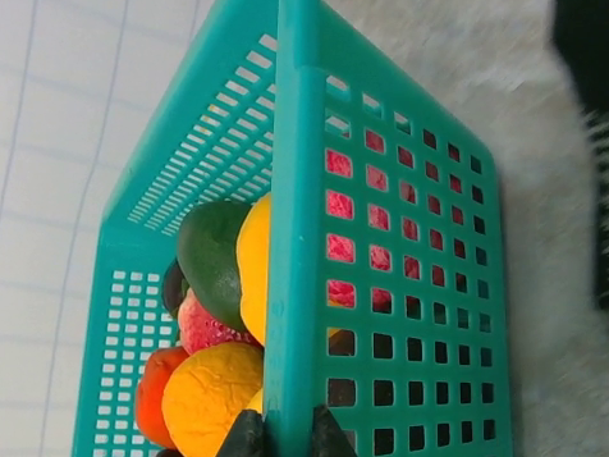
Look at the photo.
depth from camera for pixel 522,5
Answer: Approximately 201 mm.
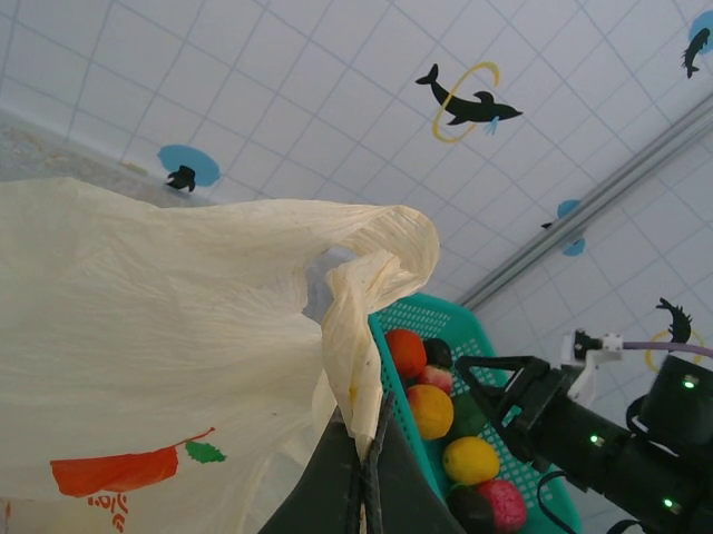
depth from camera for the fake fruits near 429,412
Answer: Approximately 570 mm.
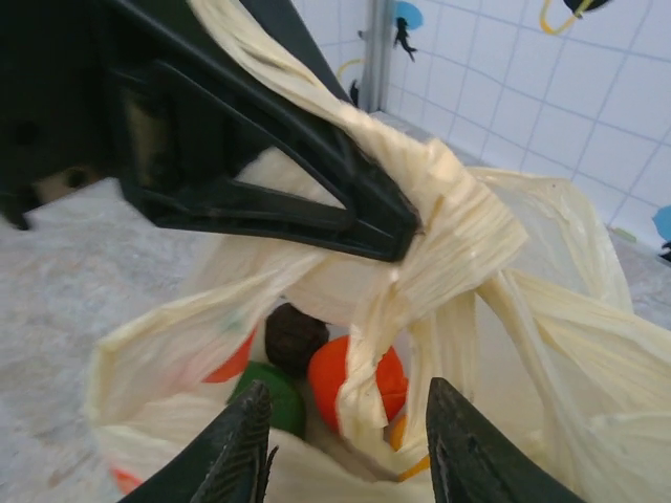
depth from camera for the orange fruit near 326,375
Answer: Approximately 287 mm.
